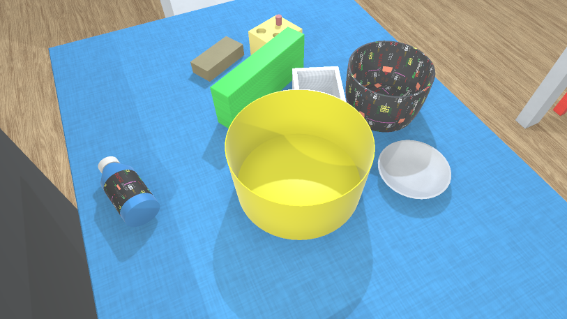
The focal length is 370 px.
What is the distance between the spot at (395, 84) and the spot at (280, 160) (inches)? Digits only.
11.1
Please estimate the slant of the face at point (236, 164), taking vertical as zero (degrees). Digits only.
2
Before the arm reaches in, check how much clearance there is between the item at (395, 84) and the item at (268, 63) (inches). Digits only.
4.0
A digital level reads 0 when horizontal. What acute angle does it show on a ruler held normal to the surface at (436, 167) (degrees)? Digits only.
55
